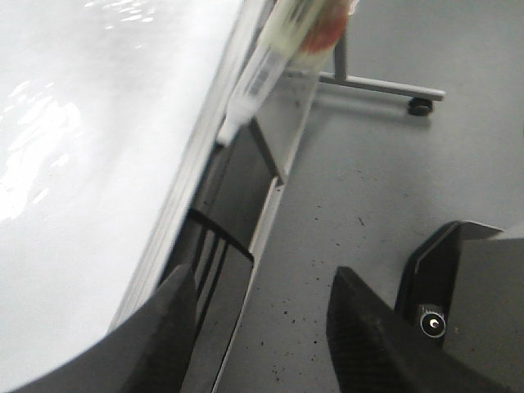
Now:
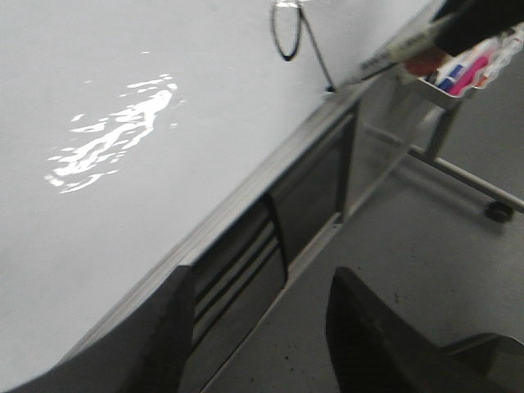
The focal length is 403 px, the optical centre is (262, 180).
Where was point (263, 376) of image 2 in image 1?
[270, 338]
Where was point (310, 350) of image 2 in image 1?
[302, 297]
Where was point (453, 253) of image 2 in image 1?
[394, 159]
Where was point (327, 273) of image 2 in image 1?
[292, 223]
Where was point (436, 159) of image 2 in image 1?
[347, 78]
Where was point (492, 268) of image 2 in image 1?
[431, 160]
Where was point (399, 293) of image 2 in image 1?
[360, 215]
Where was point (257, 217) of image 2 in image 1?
[193, 234]
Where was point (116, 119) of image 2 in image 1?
out of view
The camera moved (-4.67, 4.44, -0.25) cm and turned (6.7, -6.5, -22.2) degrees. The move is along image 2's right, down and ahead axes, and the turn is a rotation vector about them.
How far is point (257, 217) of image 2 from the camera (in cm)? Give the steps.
Match in image 1: (193, 234)
Lens distortion: small
With the camera's turn undone = (193, 234) rotated by (-6.7, 6.5, 22.2) degrees = (213, 259)
Parallax in x = 213 - 257 = -44 px
Pixels from centre = 213 - 262 = -49 px
Depth = (focal length * move right - pixels from centre * move ahead) / parallax = (403 * (-4.67) - (-49) * (-0.25)) / (-44) = (-1882.01 - 12.25) / (-44) = -1894.26 / (-44) = 43.1 cm
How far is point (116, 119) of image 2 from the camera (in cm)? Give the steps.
Match in image 1: out of view, so can't triangulate
Estimated depth: about 26.3 cm
